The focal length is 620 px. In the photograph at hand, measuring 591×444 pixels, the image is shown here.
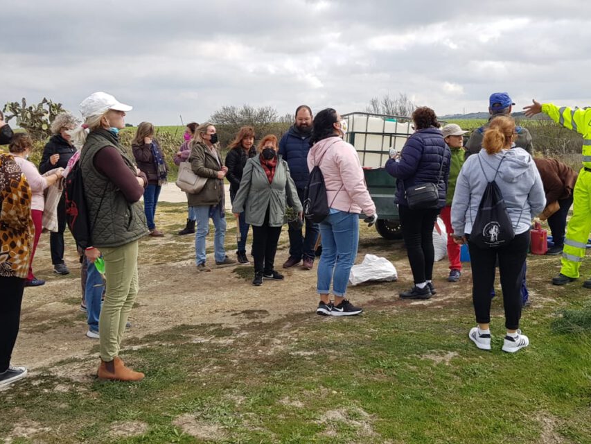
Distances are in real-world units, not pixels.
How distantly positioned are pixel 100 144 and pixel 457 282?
4095mm

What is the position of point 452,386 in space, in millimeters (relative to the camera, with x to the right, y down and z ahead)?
(972, 1012, 3840)

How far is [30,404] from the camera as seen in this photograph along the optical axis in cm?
358

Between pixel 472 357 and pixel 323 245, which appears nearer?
pixel 472 357

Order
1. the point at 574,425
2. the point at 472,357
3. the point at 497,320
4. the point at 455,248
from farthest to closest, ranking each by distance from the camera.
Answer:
the point at 455,248, the point at 497,320, the point at 472,357, the point at 574,425

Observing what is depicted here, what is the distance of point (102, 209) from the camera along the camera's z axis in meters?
3.81

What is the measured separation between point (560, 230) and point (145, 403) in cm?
601

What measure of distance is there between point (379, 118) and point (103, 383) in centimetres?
619

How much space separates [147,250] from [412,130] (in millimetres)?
4308

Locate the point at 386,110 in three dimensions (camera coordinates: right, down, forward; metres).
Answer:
(5.40, -6.56, 36.71)

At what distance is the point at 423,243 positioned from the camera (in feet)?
19.3

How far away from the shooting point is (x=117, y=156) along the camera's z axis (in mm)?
3754

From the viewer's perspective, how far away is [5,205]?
3502 mm

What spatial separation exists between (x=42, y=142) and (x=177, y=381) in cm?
2142

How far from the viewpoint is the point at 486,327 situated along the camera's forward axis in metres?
4.43

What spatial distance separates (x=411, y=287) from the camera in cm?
648

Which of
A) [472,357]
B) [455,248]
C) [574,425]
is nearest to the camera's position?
[574,425]

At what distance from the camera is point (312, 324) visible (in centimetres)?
517

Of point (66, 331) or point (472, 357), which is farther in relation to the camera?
point (66, 331)

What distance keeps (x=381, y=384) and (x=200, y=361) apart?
1.29 m

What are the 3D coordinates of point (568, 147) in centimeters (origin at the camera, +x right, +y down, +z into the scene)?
(1175, -321, 2668)

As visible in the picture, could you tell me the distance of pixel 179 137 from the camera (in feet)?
96.6

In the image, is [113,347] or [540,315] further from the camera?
[540,315]
